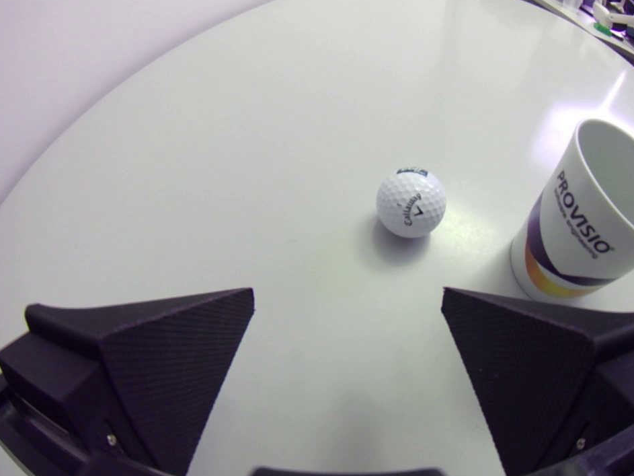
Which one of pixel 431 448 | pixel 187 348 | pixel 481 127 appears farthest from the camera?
pixel 481 127

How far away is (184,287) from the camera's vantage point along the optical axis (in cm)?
19.1

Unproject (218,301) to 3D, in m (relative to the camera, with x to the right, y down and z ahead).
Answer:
(-0.030, 0.019, 0.088)

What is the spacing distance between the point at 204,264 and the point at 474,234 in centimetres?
18.5

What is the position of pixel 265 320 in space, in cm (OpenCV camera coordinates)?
(-3.1, 4.9, 17.7)

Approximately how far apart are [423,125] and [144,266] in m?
0.257

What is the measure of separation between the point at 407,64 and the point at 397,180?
22.0 centimetres

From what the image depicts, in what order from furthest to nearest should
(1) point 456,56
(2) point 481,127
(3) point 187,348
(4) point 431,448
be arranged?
1. (1) point 456,56
2. (2) point 481,127
3. (4) point 431,448
4. (3) point 187,348

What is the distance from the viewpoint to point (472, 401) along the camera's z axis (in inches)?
5.42

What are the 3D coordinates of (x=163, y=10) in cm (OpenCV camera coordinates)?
(-26.1, -35.6, 34.5)

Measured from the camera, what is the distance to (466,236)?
189mm

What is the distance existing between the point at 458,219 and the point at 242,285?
0.499 feet

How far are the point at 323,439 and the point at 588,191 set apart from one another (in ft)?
0.587

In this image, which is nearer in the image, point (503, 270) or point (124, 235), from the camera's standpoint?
point (503, 270)

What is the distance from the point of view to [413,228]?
0.554 feet

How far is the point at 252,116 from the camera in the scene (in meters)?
0.271

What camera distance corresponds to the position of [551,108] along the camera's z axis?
0.254m

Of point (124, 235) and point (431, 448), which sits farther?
point (124, 235)

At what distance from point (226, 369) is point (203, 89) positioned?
32.1cm

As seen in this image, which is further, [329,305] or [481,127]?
[481,127]

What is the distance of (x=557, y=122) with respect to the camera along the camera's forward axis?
24.1 centimetres

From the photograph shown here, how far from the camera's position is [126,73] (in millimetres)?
371

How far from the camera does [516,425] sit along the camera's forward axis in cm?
5.4
